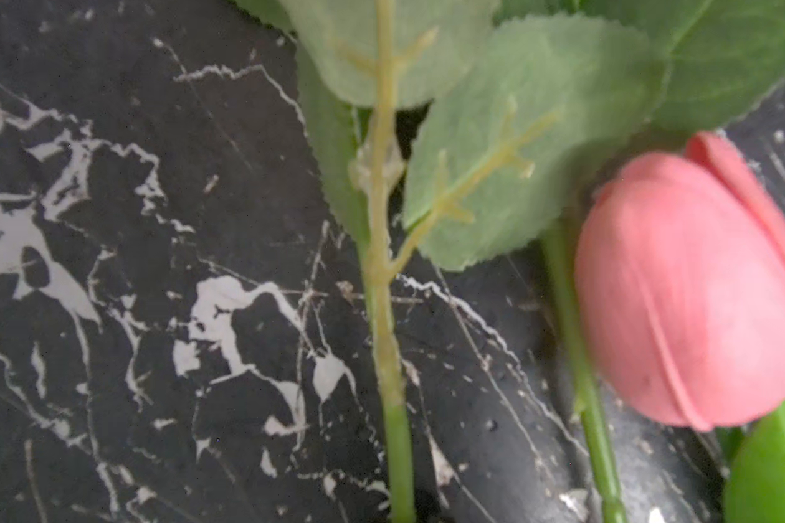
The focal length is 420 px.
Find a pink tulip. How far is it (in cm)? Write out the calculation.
Location: (698, 290)
Endpoints: (643, 154), (745, 422)
Size in pixels = sqrt((745 - 643)**2 + (422 - 154)**2) = 287 px
Physical size ~ 4.5 cm
Depth = focal length * physical size / size in pixels = 420 * 4.5 / 287 = 6.6 cm
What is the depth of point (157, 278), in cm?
9.8
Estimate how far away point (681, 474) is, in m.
0.10
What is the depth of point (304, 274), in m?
0.10
